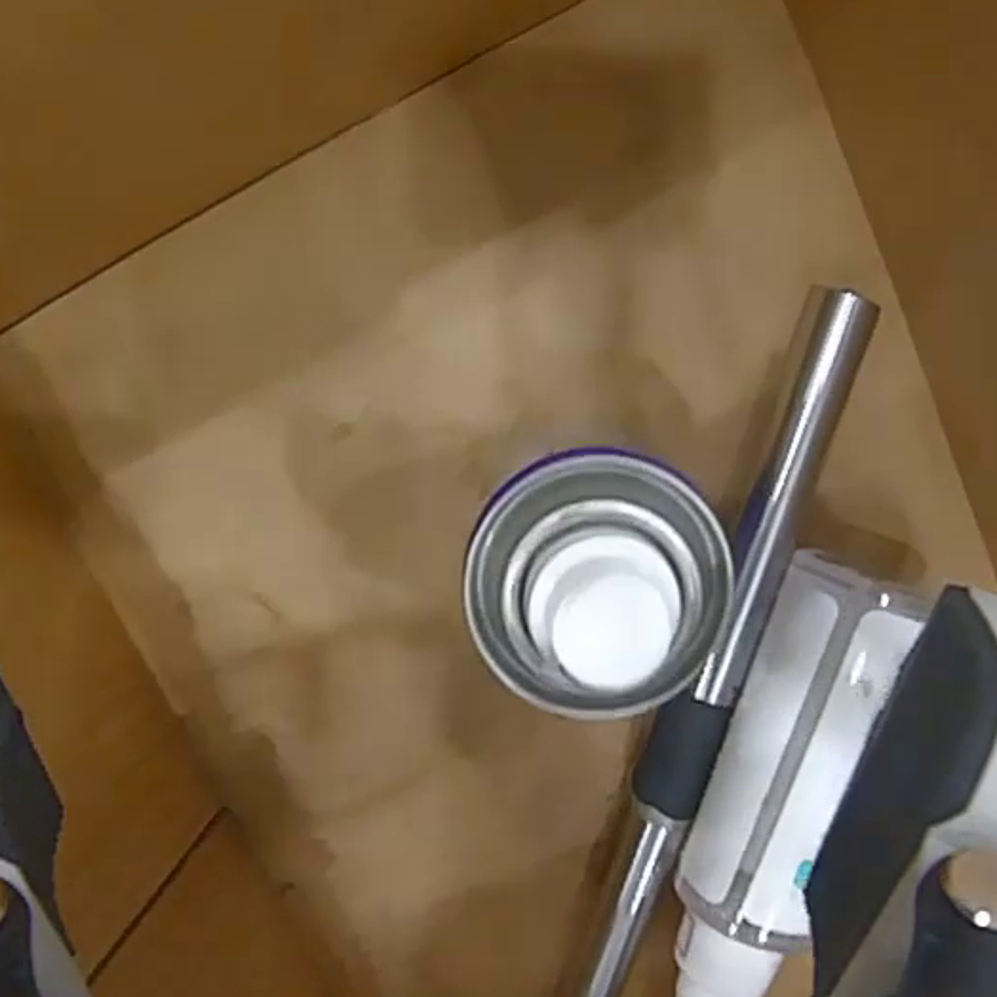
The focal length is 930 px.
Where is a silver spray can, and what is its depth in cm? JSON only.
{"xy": [594, 564], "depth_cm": 14.2}
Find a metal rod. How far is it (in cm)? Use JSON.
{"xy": [840, 320], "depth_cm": 21.4}
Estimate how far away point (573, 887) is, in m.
0.269
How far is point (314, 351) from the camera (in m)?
0.237
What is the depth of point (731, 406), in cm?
23.3
